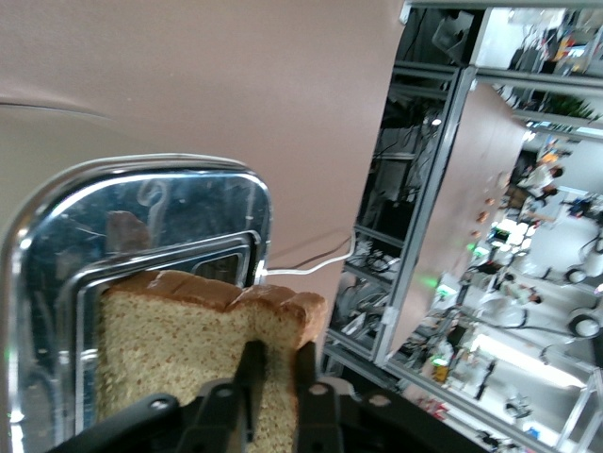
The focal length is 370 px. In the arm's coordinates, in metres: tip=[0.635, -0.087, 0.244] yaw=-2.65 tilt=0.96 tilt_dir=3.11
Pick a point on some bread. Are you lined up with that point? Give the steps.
Bread: at (189, 354)
Going straight down, the gripper lands at: (55, 209)
Error right in the picture ~ -0.026 m (as if seen from straight overhead; perspective puts the point's pixel right of the landing spot)
Error up in the picture ~ 0.007 m (as if seen from straight overhead; perspective puts the point's pixel below the landing spot)
Picture right, in the arm's axes = (cos(yaw), sin(yaw)) = (cos(-2.65), sin(-2.65)) = (-0.882, -0.472)
Picture up, in the arm's axes = (-sin(yaw), cos(yaw)) = (0.472, -0.882)
Move = error right * picture right + error up * picture up = -0.026 * (-0.882, -0.472) + 0.007 * (0.472, -0.882) = (0.026, 0.006) m
New position = tip + move = (0.635, -0.087) + (0.026, 0.006) = (0.661, -0.081) m
Distance to move = sqrt(0.026**2 + 0.006**2) = 0.027 m
Lined up (within 0.02 m)? 0.027 >= 0.02, so no
